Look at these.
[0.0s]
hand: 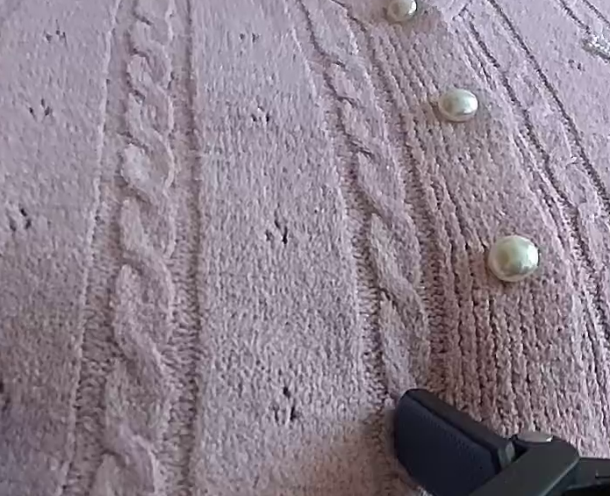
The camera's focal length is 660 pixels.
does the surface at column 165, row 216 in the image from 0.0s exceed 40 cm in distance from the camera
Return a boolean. False
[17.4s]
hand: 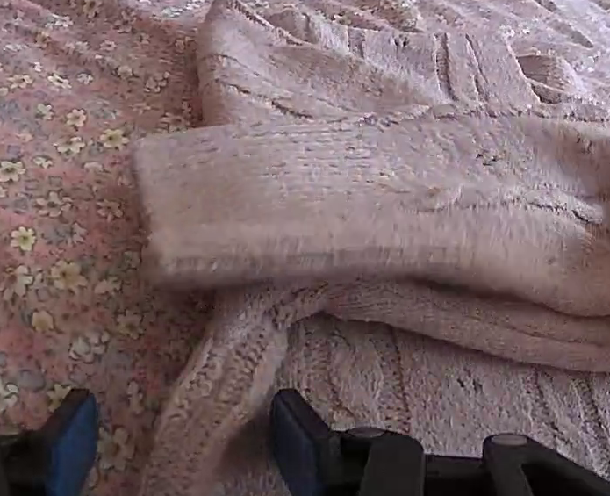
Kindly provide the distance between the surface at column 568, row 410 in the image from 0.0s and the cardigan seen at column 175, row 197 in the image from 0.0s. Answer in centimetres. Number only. 11.9
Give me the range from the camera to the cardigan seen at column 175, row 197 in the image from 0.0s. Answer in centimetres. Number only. 17.9
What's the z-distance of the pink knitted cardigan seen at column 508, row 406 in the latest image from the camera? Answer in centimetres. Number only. 18.8
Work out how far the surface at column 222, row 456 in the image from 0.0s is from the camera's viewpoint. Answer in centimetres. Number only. 13.2
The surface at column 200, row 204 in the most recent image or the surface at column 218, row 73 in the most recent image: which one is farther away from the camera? surface at column 218, row 73 in the most recent image
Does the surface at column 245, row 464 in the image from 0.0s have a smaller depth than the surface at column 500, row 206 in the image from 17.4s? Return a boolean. True
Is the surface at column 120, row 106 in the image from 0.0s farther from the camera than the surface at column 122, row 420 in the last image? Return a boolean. True
